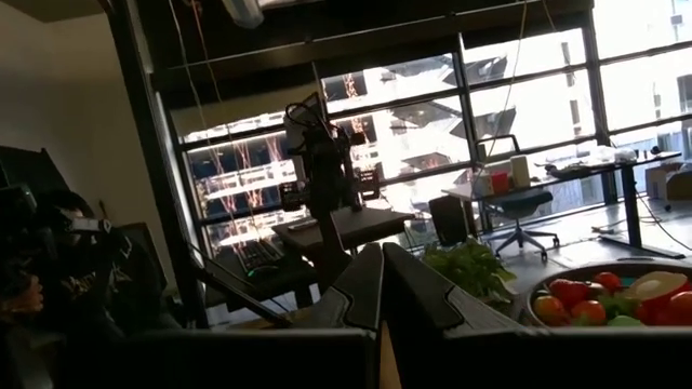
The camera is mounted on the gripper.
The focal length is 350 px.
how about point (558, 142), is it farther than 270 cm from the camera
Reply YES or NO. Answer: YES
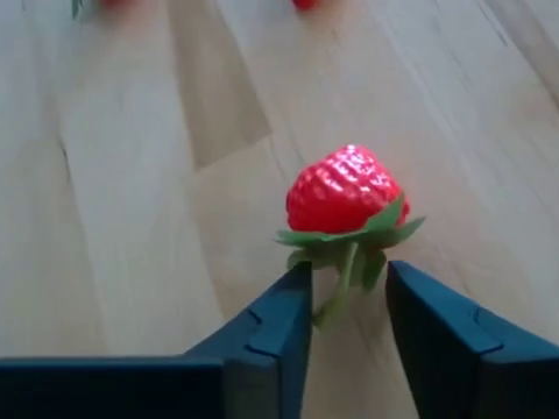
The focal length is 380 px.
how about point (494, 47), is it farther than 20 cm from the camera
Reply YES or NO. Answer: NO
